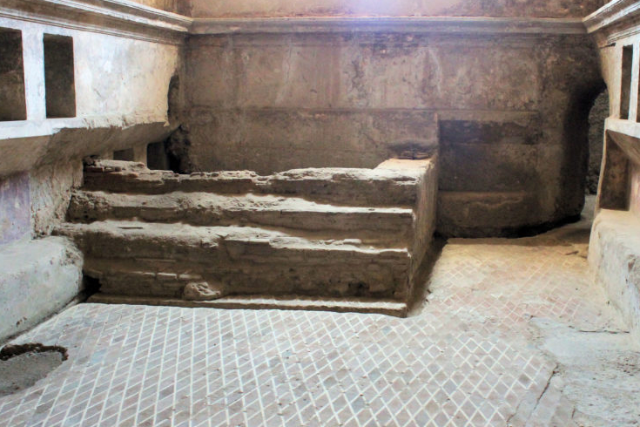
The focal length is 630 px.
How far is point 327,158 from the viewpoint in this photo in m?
7.94

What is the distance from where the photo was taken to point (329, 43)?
770cm

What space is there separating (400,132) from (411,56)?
0.92 meters

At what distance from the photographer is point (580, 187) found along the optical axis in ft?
25.7

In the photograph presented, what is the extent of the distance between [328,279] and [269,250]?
1.82ft

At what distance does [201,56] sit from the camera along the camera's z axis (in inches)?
317

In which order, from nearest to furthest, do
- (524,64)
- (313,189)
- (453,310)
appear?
(453,310), (313,189), (524,64)

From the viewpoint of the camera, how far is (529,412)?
3328 millimetres

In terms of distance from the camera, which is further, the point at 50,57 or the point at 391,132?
the point at 391,132

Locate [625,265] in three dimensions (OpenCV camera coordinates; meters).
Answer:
(2.36, 0.40, 4.69)

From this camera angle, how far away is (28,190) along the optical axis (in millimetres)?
5496

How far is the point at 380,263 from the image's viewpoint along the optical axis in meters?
5.12

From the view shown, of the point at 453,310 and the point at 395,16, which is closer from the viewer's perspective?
the point at 453,310

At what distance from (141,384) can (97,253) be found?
207cm

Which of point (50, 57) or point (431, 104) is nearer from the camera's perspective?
point (50, 57)

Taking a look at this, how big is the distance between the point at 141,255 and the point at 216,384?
2065 mm

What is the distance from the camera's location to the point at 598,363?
12.8 feet

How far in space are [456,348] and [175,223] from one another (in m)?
2.84

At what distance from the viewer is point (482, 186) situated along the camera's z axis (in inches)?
307

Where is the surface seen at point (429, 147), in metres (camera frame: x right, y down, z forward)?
(1.35, -0.81, 7.62)

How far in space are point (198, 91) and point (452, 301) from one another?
4.63 meters

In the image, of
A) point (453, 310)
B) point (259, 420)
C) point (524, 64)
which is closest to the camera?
point (259, 420)

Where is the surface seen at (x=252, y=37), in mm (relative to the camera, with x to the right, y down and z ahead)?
(-821, -2182, 7855)
